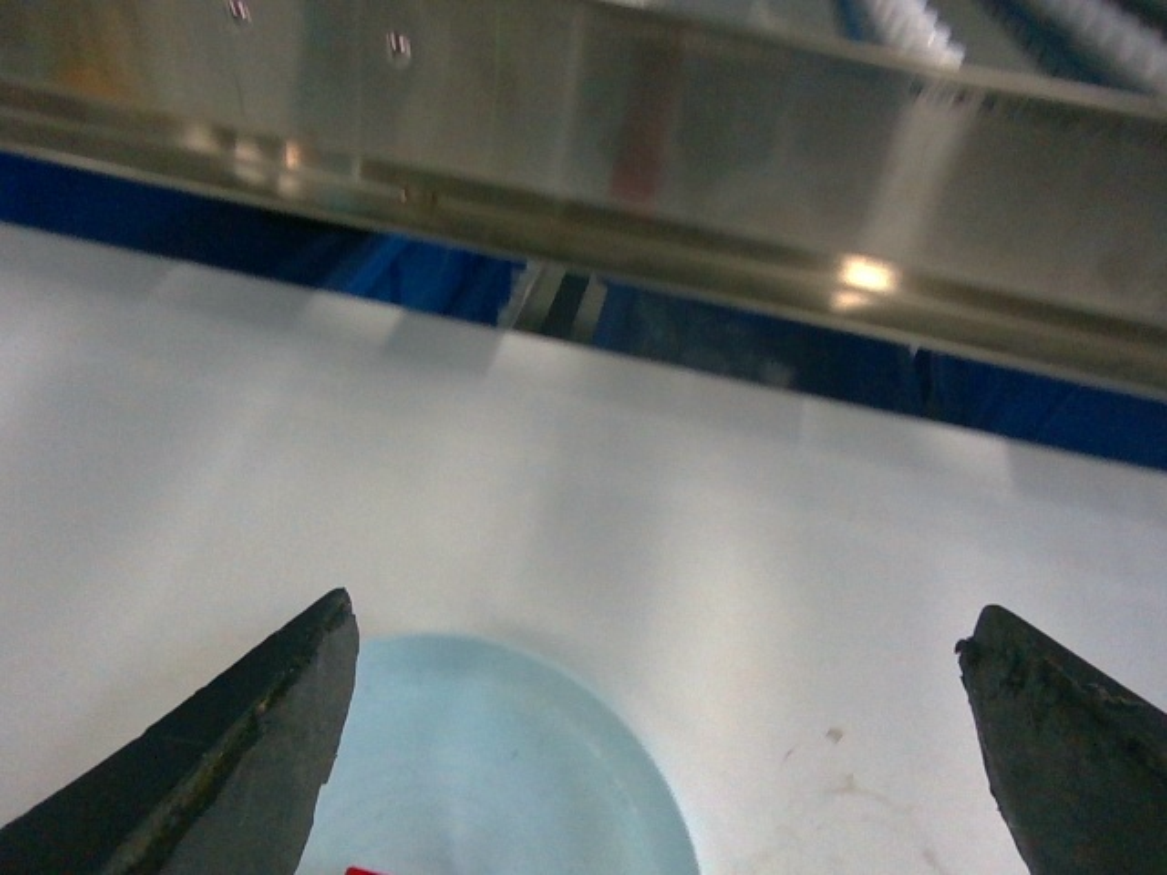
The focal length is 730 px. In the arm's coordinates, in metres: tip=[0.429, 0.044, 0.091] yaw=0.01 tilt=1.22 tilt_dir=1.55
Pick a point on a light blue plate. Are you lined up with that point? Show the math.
Light blue plate: pixel (480, 764)
Going straight down, the gripper lands at: (574, 864)
Error right in the picture: about -0.034 m
Error up in the picture: about 0.029 m
Picture right, in the arm's axes = (cos(yaw), sin(yaw)) = (cos(0.01), sin(0.01)) = (1.000, 0.010)
Picture up, in the arm's axes = (-sin(yaw), cos(yaw)) = (-0.010, 1.000)
Move = error right * picture right + error up * picture up = -0.034 * (1.000, 0.010) + 0.029 * (-0.010, 1.000) = (-0.034, 0.029) m
Target = tip + move = (0.429, 0.044) + (-0.034, 0.029) = (0.395, 0.073) m
Length of the move = sqrt((-0.034)^2 + 0.029^2) = 0.045 m
Lined up (within 0.02 m)? 0.045 >= 0.02, so no
